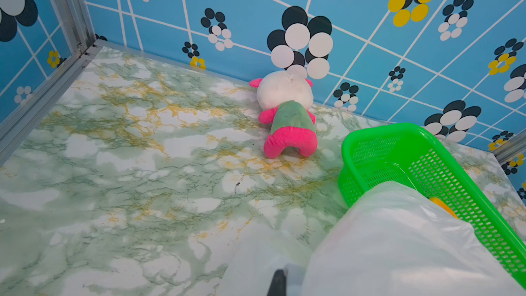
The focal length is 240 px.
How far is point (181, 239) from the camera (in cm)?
34.1
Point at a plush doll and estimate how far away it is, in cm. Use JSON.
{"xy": [283, 93], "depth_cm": 47.8}
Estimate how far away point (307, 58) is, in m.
0.562
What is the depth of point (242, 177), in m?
0.426
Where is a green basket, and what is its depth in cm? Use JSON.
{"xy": [398, 153], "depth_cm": 54.8}
